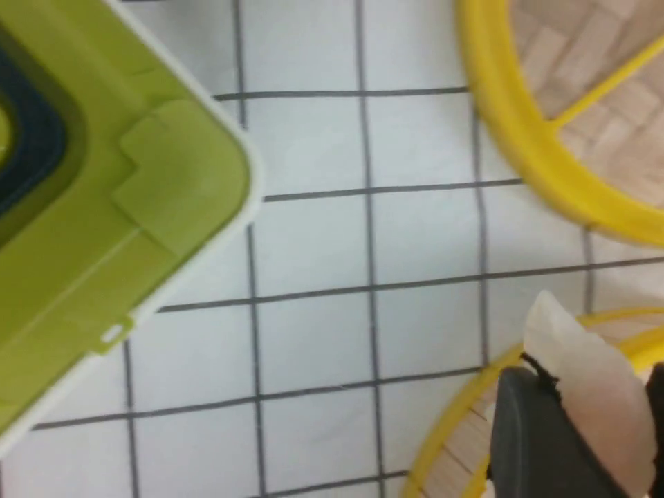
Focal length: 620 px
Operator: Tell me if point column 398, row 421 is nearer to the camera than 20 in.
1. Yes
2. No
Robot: 1. Yes
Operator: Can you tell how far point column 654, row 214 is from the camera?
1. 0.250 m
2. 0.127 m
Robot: 1. 0.250 m
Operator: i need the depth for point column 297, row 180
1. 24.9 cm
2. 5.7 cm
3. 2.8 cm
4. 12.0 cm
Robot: 1. 24.9 cm
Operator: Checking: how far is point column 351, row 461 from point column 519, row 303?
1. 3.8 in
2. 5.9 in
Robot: 1. 3.8 in
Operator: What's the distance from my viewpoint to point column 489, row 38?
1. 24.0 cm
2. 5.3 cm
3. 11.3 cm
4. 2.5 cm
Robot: 1. 24.0 cm
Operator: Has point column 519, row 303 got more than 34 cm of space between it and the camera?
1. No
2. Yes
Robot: 1. No
